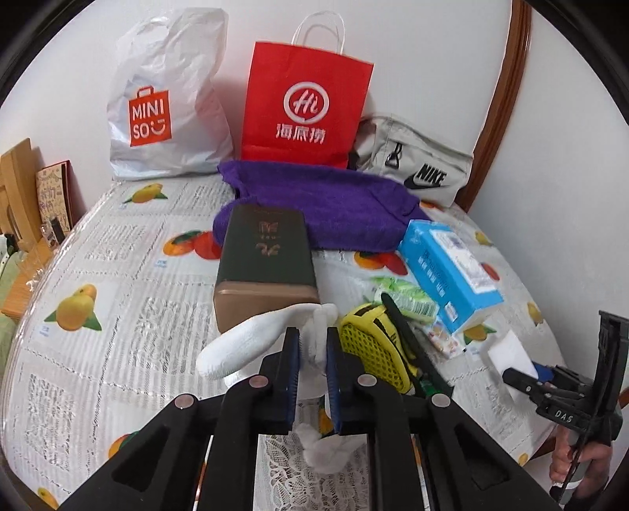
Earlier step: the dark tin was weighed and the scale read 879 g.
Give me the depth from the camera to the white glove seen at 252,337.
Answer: 11.2 centimetres
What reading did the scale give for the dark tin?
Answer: 879 g
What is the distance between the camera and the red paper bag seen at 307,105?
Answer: 37.5 centimetres
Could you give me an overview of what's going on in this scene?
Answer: A table covered with a fruit-and-newsprint cloth holds shopping bags, a folded cloth, a dark tin, a blue and white box, a green packet and gloves. Black gripper jaws reach in from the bottom of the view. At the right edge, a hand is holding another black device.
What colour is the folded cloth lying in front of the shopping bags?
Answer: Purple
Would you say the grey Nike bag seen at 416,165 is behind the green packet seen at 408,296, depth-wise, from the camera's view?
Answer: Yes
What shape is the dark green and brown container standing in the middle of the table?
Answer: It is a rectangular box shape with rounded corners.
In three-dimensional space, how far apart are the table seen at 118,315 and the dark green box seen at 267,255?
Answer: 16.4 centimetres
